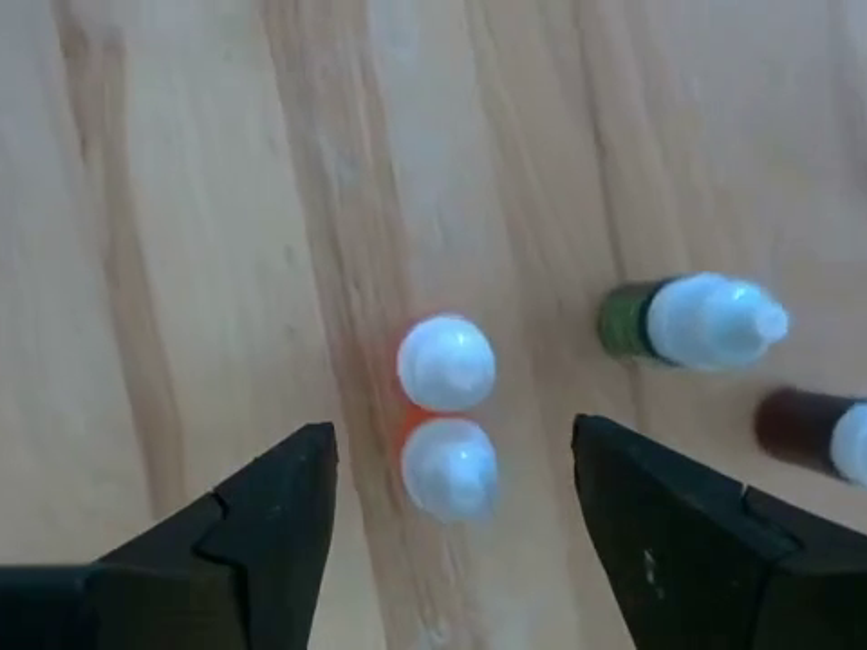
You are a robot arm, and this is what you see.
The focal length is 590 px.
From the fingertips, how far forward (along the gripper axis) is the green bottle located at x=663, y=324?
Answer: 0.6 cm
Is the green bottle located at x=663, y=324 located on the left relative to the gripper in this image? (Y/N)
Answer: N
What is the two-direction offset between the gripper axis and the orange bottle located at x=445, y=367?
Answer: left 0.2 cm, up 1.7 cm
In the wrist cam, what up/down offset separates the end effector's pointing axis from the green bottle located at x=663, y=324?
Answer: up 2.0 cm
